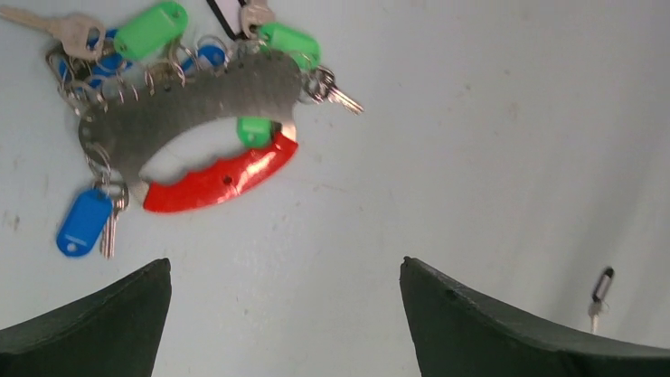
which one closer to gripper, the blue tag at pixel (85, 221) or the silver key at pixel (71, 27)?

The blue tag.

